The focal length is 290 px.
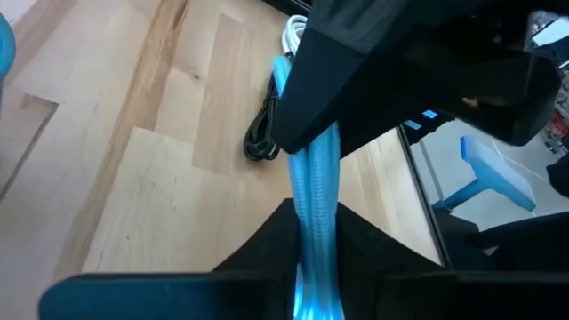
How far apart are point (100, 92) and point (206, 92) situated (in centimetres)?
8.1

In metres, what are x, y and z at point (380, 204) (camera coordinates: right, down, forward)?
(0.100, 0.044, 0.305)

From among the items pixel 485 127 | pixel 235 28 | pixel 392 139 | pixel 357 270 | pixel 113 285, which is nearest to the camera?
pixel 113 285

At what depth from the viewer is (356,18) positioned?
74 millimetres

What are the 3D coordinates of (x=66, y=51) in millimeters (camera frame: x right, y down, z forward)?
(-155, -78, 200)

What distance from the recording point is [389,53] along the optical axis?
0.07 metres

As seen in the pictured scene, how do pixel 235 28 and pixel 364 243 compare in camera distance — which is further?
pixel 235 28

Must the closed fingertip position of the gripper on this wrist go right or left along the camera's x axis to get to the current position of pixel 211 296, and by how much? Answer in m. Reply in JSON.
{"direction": "left", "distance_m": 0.020}

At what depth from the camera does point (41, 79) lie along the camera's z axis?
0.18 m

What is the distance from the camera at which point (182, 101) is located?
0.23 m

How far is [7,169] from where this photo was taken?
14.9 cm

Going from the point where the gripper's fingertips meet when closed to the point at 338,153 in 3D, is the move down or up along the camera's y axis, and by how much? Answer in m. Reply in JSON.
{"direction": "up", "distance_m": 0.022}

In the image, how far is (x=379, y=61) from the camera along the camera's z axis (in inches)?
2.89

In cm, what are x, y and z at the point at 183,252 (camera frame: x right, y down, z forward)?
(-6.3, 5.5, 17.6)

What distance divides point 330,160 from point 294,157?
0.01 meters

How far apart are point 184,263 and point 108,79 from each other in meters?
0.14

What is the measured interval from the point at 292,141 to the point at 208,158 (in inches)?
5.81

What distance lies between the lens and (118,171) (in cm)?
17.9

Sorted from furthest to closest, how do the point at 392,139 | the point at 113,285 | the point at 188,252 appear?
the point at 392,139, the point at 188,252, the point at 113,285

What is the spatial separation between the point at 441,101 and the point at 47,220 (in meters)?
0.19

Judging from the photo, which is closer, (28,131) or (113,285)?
(113,285)

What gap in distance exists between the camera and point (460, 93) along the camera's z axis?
94mm

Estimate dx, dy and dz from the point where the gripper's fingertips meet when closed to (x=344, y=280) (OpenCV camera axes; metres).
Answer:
(0.006, 0.015, -0.027)

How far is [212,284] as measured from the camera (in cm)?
3.5

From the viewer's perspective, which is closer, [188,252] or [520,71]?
[520,71]

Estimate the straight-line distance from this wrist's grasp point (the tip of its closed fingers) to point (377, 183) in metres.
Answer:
0.23

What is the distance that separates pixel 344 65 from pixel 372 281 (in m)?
0.05
